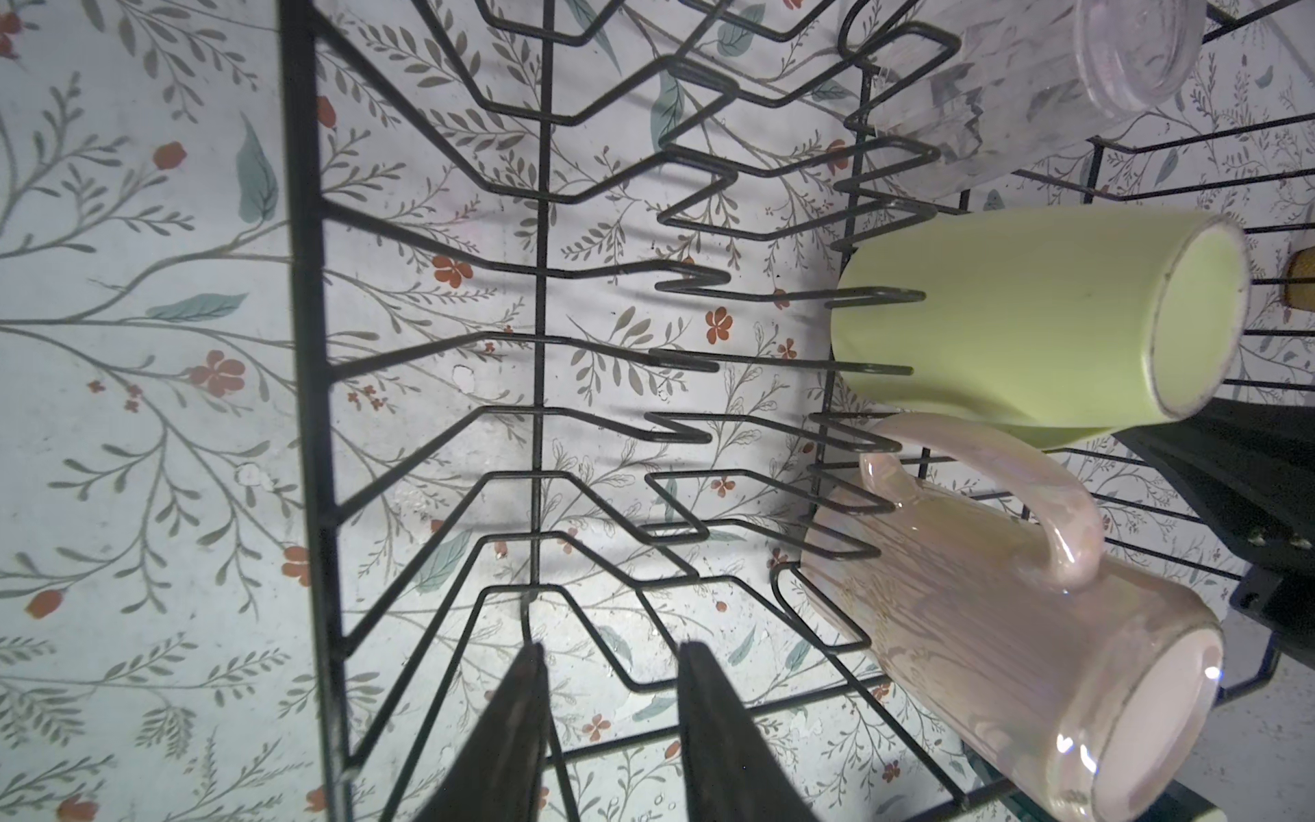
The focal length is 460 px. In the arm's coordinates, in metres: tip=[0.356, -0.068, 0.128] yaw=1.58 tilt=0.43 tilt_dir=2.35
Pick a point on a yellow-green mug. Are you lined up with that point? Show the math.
Yellow-green mug: pixel (1070, 335)
Going straight down, the gripper lands at: (527, 479)
Gap right in the image ≈ 0.157 m
Gap up in the image ≈ 0.062 m
Image right, in the arm's axes = (cos(yaw), sin(yaw)) = (cos(1.58), sin(1.58)) = (-0.009, 1.000)
Image up, in the arm's axes = (-sin(yaw), cos(yaw)) = (-1.000, -0.009)
Move = gap right * image right + gap up * image up = 0.157 * (-0.009, 1.000) + 0.062 * (-1.000, -0.009) = (-0.063, 0.156) m
New position = tip + move = (0.356, -0.068) + (-0.063, 0.156) = (0.293, 0.088) m
Distance to move = sqrt((-0.063)^2 + 0.156^2) = 0.168 m
Lined up (within 0.02 m)? 0.168 >= 0.02, so no
